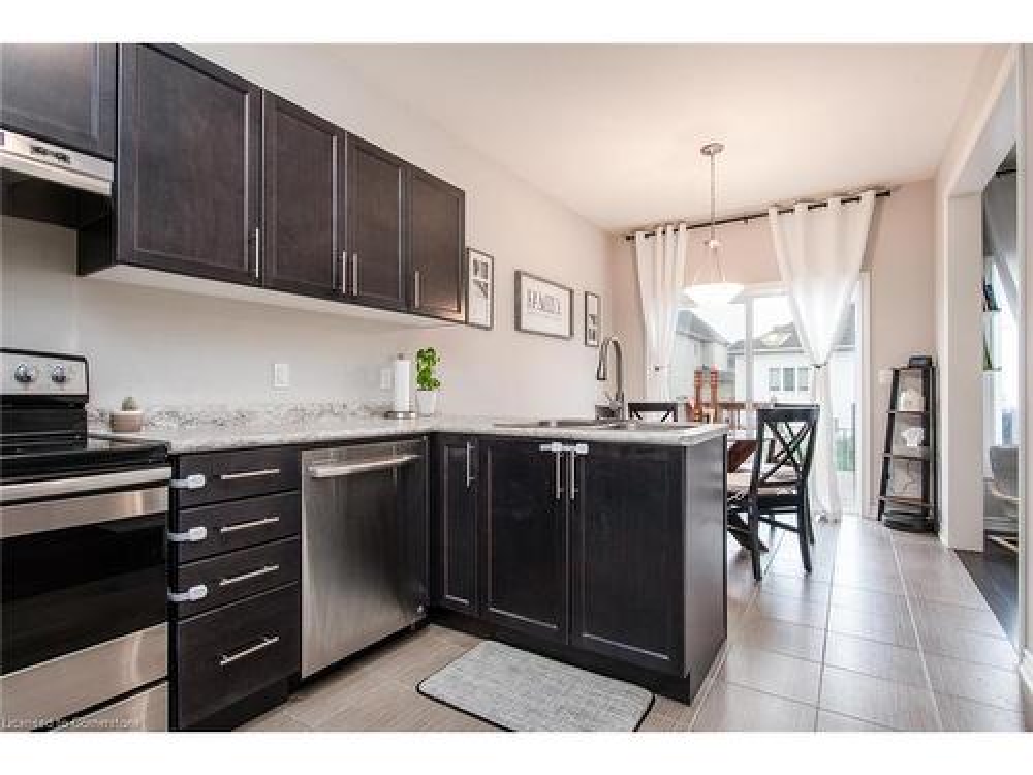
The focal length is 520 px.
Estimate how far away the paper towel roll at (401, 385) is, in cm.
274.8
